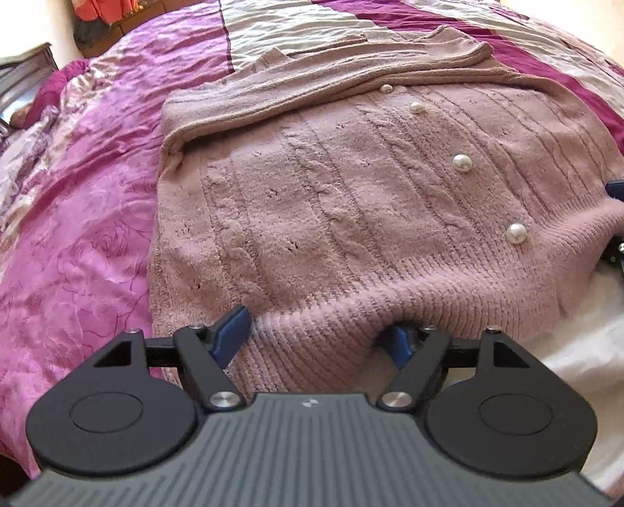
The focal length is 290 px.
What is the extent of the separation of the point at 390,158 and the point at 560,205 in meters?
0.138

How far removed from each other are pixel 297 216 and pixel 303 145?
6.7 cm

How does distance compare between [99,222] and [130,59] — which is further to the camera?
[130,59]

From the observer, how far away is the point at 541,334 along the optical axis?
120 mm

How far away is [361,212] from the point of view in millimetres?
176

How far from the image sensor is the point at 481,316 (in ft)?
0.389

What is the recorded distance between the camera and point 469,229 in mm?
157

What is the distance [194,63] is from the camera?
0.499m

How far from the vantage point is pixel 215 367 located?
74 millimetres

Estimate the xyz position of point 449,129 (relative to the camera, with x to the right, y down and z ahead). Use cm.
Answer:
(10.5, -8.8, 19.4)

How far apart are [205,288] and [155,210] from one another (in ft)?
0.352

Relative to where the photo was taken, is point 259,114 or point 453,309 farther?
point 259,114

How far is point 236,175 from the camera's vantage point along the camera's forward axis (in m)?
0.218

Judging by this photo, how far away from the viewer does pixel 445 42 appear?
12.34 inches

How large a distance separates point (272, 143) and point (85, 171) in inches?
12.60

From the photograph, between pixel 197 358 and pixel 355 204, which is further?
pixel 355 204

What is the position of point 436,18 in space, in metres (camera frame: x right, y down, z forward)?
(0.257, -0.468, 0.423)

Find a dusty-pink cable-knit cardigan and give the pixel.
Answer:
(351, 203)
